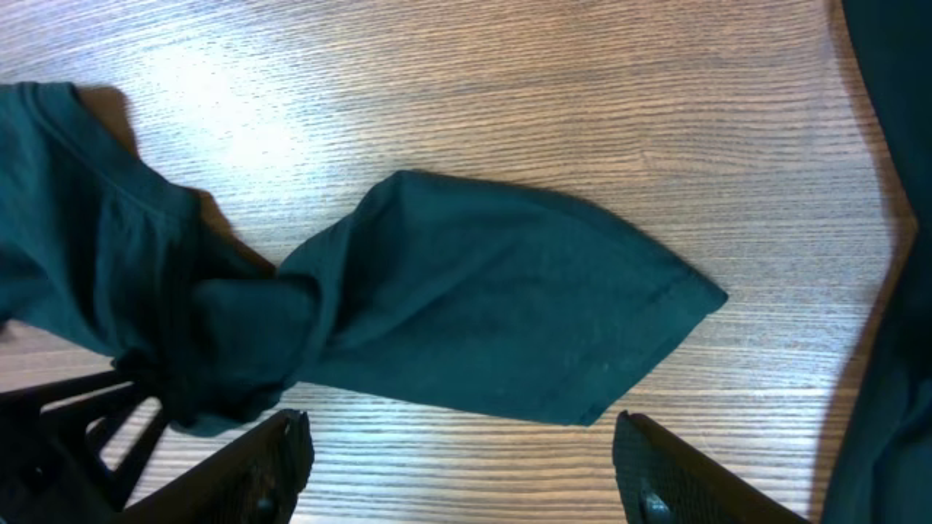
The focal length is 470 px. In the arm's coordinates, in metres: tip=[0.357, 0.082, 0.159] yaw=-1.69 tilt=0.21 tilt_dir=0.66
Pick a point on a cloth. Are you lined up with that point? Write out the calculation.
Cloth: pixel (481, 299)
Where the gripper would land: (510, 240)
Offset right in the picture ≈ -0.016 m
Offset up in the picture ≈ -0.035 m
Picture right, in the arm's axes = (cos(yaw), sin(yaw)) = (cos(-1.69), sin(-1.69)) = (-0.119, -0.993)
Picture up, in the arm's axes = (-sin(yaw), cos(yaw)) = (0.993, -0.119)
Move = offset right * picture right + offset up * picture up = -0.016 * (-0.119, -0.993) + (-0.035) * (0.993, -0.119) = (-0.033, 0.020) m
Target = tip + move = (0.357, 0.082) + (-0.033, 0.020) = (0.324, 0.102) m
Distance to move = sqrt((-0.033)^2 + 0.020^2) = 0.039 m
Lined up (within 0.02 m)? 0.039 >= 0.02, so no
